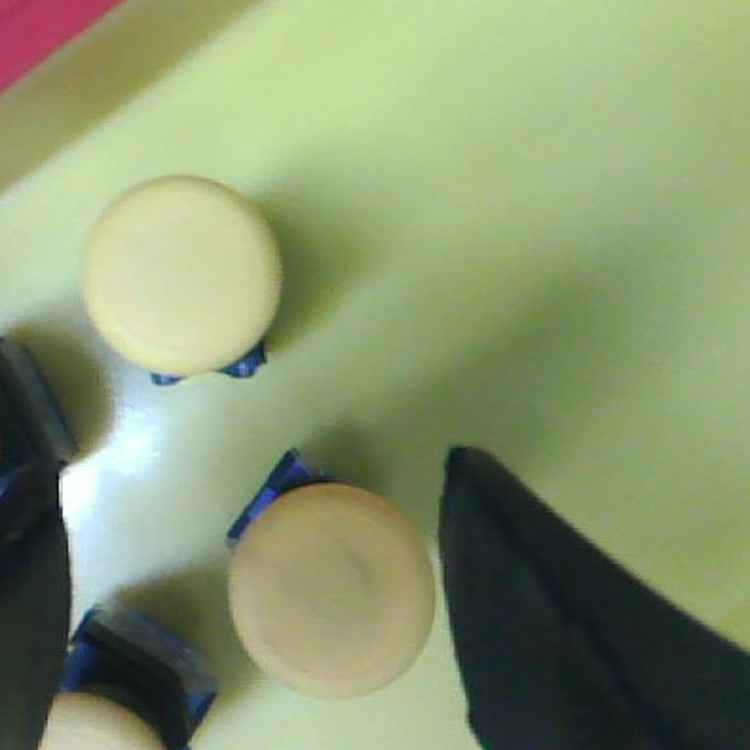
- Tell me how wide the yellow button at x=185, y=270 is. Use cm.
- Approximately 3.7 centimetres.
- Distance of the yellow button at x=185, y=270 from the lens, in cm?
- Approximately 17.5 centimetres.
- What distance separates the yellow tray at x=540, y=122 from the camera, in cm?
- Approximately 25.2 centimetres.
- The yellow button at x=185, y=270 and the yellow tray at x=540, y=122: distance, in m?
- Approximately 0.125 metres.
